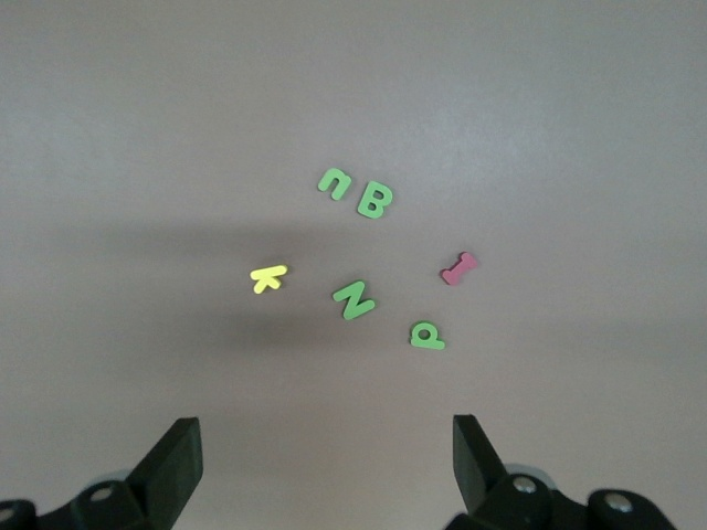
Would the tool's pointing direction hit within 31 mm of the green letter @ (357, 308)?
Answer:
Yes.
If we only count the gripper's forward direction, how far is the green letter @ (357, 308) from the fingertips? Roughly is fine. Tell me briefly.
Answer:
About 238 mm, forward only.
